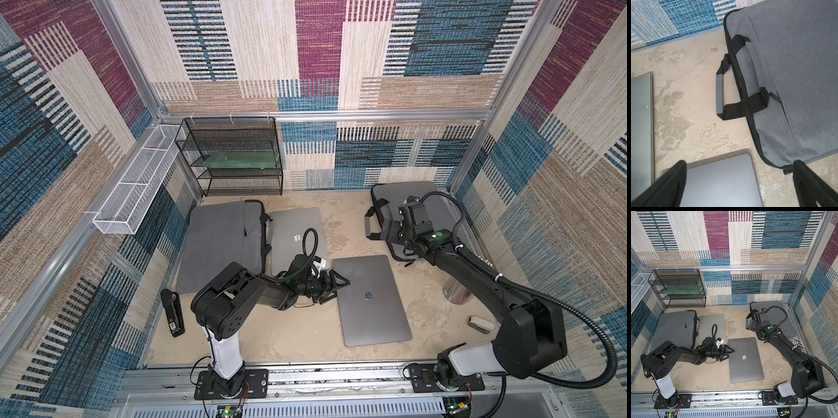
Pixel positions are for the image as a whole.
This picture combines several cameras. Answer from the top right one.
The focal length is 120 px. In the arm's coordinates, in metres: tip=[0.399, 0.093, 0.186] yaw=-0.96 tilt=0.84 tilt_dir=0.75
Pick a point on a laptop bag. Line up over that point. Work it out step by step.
Laptop bag: pixel (827, 80)
Spot straight below the gripper: (751, 157)
Offset right in the picture ≈ 0.167 m
Offset up in the picture ≈ 0.146 m
Picture right, in the arm's axes = (cos(yaw), sin(yaw)) = (cos(-0.96), sin(-0.96)) = (0.574, -0.819)
Picture up, in the arm's axes = (-sin(yaw), cos(yaw)) = (0.819, 0.574)
Move = offset right × picture right + offset up × picture up = 0.167 × (0.574, -0.819) + 0.146 × (0.819, 0.574) = (0.215, -0.053) m
Goal = tip + move = (0.399, 0.093) + (0.215, -0.053) = (0.614, 0.040) m
Distance to move = √(0.215² + (-0.053)²) = 0.221 m
Lined up already (within 0.02 m)? 0.221 ≥ 0.02, so no
